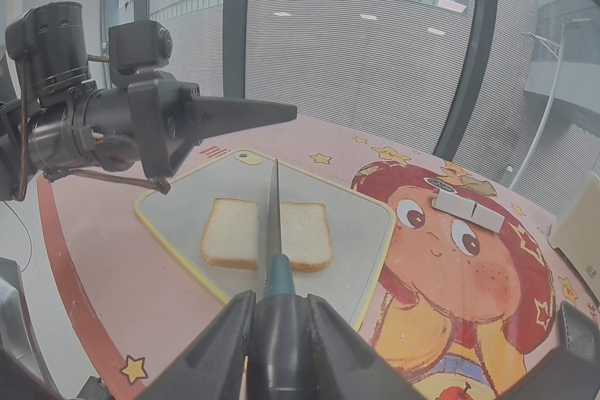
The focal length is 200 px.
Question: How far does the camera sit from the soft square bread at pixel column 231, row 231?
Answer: 17.5 centimeters

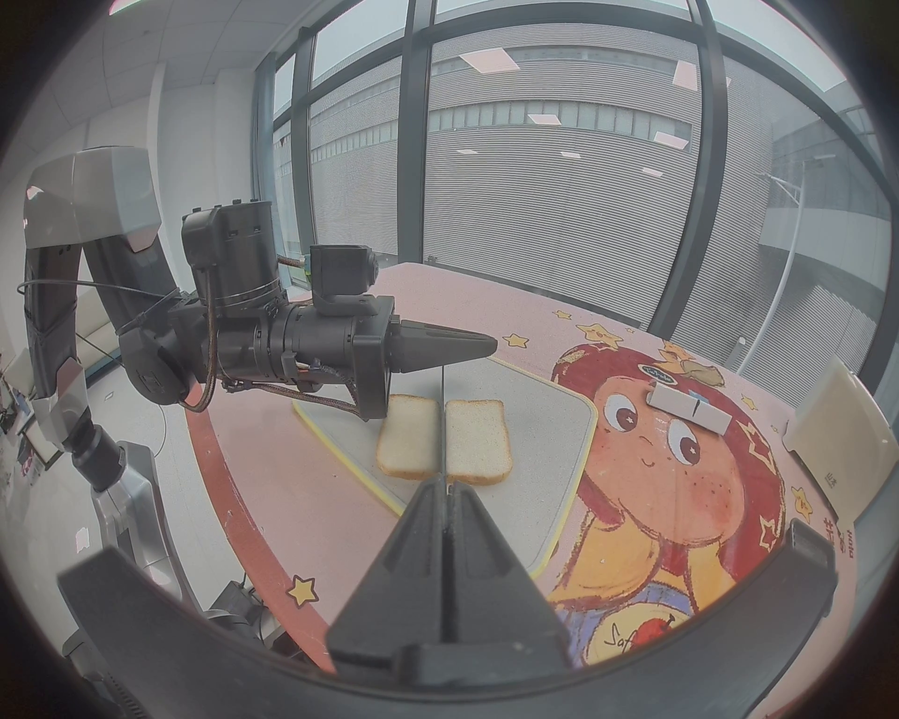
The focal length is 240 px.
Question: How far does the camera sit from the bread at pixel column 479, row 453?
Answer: 17.3 centimeters

